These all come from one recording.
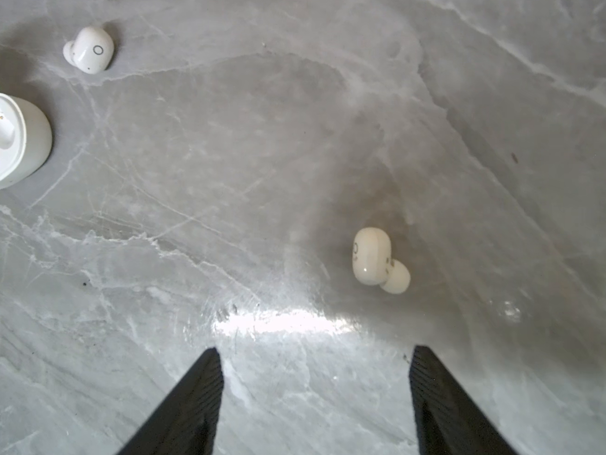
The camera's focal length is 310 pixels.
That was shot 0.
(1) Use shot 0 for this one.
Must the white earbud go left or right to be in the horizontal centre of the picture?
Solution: Right
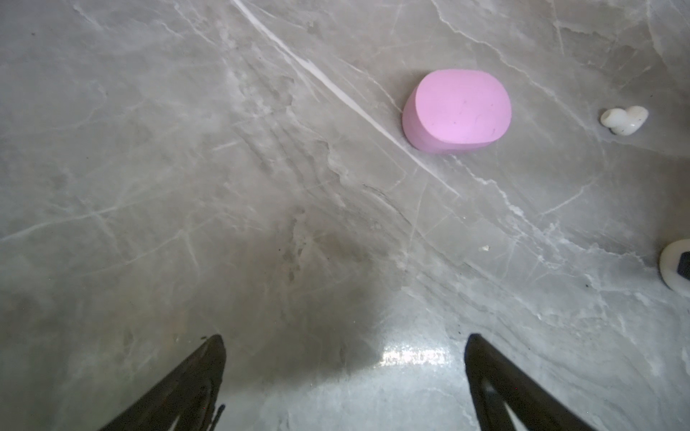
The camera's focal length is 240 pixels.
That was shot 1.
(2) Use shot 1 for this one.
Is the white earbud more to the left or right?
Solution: Right
